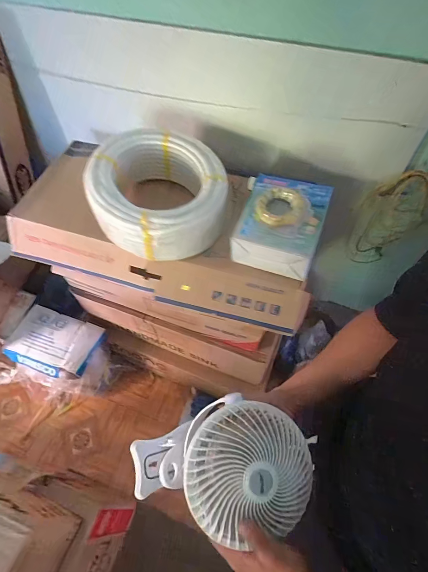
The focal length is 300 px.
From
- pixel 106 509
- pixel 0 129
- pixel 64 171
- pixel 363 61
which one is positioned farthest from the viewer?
pixel 0 129

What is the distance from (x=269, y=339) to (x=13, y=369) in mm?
1292

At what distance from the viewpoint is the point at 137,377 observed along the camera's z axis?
4.937 ft

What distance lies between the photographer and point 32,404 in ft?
4.818

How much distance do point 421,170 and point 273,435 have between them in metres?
0.919

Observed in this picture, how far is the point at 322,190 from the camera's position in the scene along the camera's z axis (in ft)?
2.898

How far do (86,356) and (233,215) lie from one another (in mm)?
832

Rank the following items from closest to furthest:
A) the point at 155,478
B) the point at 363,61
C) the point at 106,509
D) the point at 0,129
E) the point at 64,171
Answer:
the point at 155,478 → the point at 363,61 → the point at 106,509 → the point at 64,171 → the point at 0,129

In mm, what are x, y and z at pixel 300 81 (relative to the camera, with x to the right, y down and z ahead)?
(237, -557, 855)

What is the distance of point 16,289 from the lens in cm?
140.7

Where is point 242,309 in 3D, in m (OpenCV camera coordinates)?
(0.084, 0.071, 0.878)

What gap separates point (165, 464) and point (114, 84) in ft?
3.887

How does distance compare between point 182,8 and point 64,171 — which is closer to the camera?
point 182,8

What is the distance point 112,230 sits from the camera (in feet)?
2.758

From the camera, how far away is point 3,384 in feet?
5.025

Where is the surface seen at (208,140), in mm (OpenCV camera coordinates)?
(-20, -544, 1168)

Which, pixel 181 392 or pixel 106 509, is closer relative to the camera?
pixel 106 509

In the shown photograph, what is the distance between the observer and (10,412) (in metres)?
1.460

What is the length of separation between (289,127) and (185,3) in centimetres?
46.9

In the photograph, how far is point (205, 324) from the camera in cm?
107.4

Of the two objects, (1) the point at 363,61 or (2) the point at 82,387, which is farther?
(2) the point at 82,387

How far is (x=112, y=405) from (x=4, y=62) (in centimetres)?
146.7

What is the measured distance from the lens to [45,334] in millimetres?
1289
